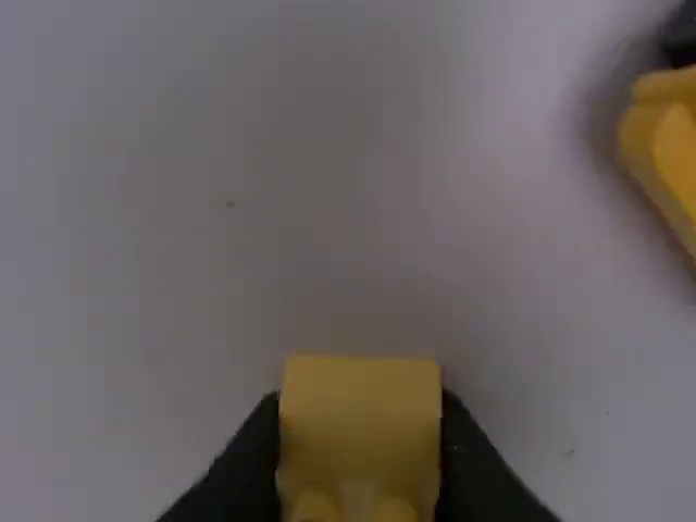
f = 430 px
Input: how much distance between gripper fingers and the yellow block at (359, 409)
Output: 1.9 centimeters, roughly.
